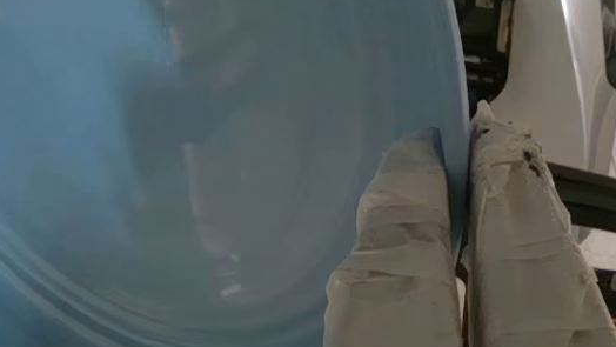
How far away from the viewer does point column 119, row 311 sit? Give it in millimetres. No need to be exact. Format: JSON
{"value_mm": 232}
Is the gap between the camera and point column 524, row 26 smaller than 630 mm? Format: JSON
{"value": false}
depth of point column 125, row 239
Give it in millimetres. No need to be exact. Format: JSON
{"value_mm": 234}
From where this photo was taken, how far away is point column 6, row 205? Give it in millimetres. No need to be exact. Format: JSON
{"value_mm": 238}
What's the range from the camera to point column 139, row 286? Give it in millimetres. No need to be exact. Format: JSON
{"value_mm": 232}
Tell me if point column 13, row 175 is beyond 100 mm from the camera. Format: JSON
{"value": true}
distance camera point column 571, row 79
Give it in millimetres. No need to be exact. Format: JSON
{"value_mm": 845}
